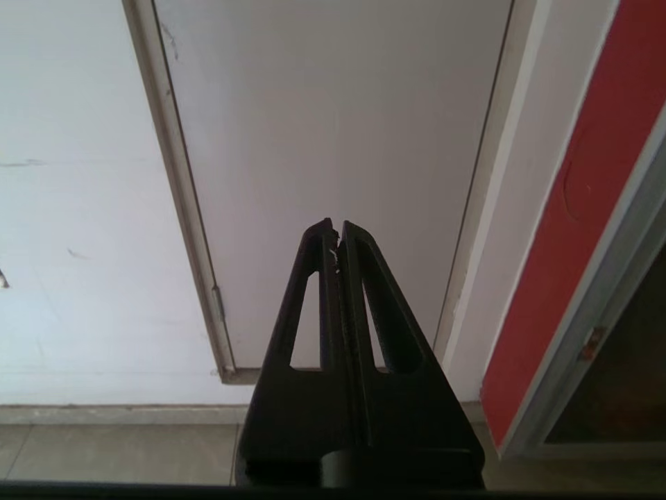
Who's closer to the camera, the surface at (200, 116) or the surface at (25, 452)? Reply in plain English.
The surface at (200, 116), by the look of it.
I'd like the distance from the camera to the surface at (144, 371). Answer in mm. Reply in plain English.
That's 1141 mm.
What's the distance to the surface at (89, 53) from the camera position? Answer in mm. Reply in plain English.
I'd say 633 mm.
